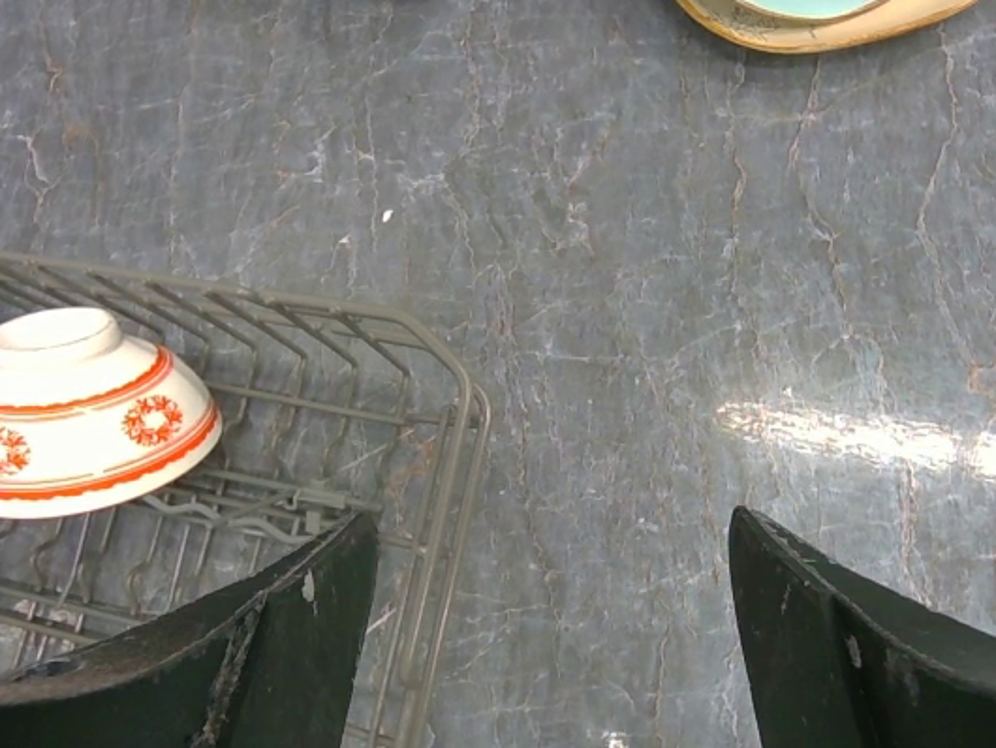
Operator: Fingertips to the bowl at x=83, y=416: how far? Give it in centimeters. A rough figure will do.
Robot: 25cm
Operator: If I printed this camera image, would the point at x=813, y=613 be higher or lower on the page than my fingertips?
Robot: lower
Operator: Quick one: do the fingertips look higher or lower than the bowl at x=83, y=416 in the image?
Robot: lower
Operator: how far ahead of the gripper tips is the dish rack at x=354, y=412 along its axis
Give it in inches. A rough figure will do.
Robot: 7in
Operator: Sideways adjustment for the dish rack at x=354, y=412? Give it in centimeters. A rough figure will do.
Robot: left 10cm
